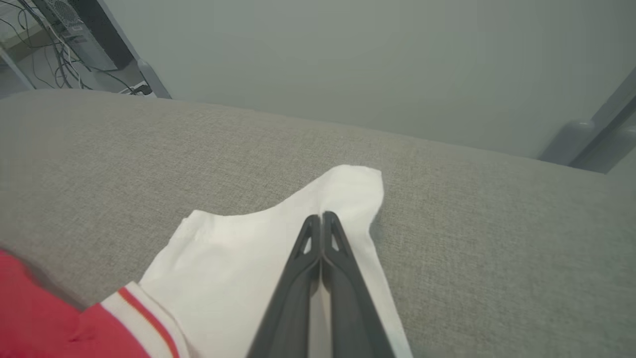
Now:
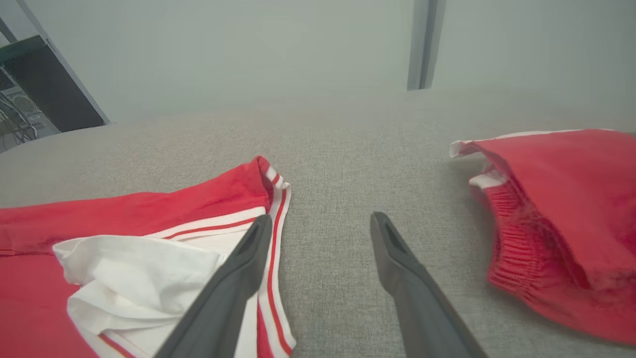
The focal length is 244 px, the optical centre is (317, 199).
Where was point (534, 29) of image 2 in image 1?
out of view
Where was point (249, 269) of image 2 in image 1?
on the gripper
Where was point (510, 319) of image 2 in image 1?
out of view
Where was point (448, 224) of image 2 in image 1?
out of view
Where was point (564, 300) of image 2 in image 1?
out of view
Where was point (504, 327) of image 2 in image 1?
out of view
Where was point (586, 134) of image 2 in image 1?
out of view
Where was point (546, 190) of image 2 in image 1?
out of view
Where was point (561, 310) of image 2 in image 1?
out of view
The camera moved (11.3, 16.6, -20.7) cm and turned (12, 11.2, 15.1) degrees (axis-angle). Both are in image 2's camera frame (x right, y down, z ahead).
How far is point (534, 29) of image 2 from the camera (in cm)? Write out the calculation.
Same point in image 1: out of view, so can't triangulate
Estimated depth ≈ 52.8 cm
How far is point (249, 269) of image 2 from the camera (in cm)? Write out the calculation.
Same point in image 1: it moves with the camera, so can't triangulate
Estimated depth ≈ 8.2 cm
